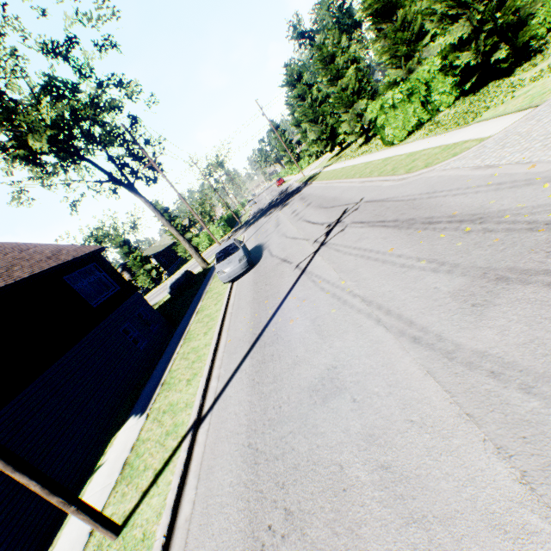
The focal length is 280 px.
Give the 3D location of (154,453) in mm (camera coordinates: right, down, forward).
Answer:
(-2586, 3801, 5891)

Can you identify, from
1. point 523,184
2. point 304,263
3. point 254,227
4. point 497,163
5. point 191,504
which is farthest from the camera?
point 254,227

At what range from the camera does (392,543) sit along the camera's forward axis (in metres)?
2.48

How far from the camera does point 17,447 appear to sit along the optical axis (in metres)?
8.43

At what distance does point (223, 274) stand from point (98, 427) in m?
8.13

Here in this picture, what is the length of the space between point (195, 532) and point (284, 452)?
1.63m

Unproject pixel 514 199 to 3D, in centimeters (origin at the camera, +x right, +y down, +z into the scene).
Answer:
(467, -149, 539)

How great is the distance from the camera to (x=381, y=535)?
2574 mm

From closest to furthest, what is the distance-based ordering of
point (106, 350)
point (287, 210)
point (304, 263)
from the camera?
point (304, 263), point (106, 350), point (287, 210)

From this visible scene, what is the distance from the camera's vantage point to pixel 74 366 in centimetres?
1154

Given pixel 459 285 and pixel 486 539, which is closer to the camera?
pixel 486 539

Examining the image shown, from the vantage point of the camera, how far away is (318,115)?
111 feet

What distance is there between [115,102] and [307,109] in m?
21.8

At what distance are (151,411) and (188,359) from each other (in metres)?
1.91

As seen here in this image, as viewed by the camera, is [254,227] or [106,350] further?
[254,227]

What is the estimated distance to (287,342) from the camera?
6.37 m

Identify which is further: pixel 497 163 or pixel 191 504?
pixel 497 163

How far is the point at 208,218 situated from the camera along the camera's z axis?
5841 centimetres

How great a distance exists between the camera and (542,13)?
49.5ft

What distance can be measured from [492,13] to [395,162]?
24.1ft

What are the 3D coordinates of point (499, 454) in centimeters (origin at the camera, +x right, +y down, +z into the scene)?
(205, 163, 252)

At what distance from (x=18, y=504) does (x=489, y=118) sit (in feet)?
63.6

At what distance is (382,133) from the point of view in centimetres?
1702
